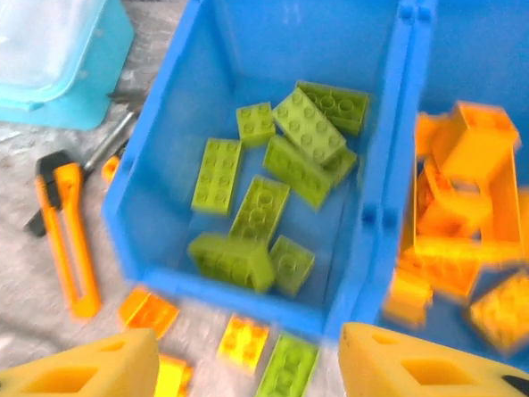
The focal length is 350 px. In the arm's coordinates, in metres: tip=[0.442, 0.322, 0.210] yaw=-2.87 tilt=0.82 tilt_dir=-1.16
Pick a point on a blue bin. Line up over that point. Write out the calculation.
Blue bin: at (159, 183)
Spot straight below the gripper: (285, 342)
Error right in the image ~ -0.076 m
Error up in the image ~ 0.103 m
Image right, in the arm's axes = (cos(yaw), sin(yaw)) = (cos(-2.87), sin(-2.87)) = (-0.963, -0.268)
Image up, in the arm's axes = (-sin(yaw), cos(yaw)) = (0.268, -0.963)
Move = error right * image right + error up * image up = -0.076 * (-0.963, -0.268) + 0.103 * (0.268, -0.963) = (0.101, -0.079) m
Target = tip + move = (0.442, 0.322) + (0.101, -0.079) = (0.543, 0.243) m
Distance to move = sqrt(0.101**2 + (-0.079)**2) = 0.128 m
Already lined up (within 0.02 m)? 0.128 >= 0.02, so no
